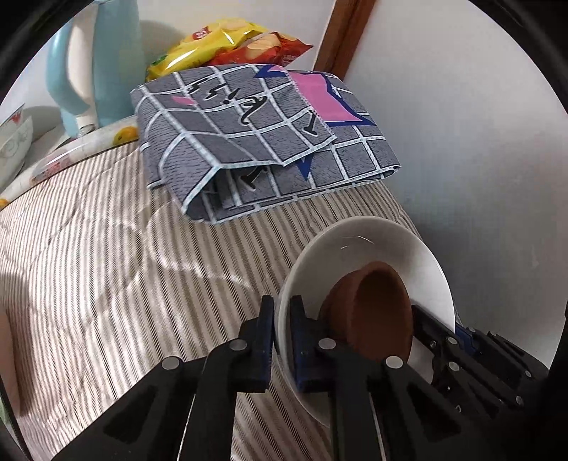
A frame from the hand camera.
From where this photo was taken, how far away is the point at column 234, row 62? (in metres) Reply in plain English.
Looking through the camera, the point at column 234, row 62 is about 0.20 m away.
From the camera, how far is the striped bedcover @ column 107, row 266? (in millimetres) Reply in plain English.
Measured from the camera, the striped bedcover @ column 107, row 266 is 132 mm away.
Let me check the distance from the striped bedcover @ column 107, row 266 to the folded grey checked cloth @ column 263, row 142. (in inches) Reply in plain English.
The distance separating the striped bedcover @ column 107, row 266 and the folded grey checked cloth @ column 263, row 142 is roughly 7 in.
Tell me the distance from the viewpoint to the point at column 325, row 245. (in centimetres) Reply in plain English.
The point at column 325, row 245 is at a depth of 11 cm.
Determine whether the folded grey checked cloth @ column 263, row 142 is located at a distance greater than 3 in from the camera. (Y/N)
Y
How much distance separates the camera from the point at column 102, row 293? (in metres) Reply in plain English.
The depth of the point at column 102, row 293 is 0.12 m.
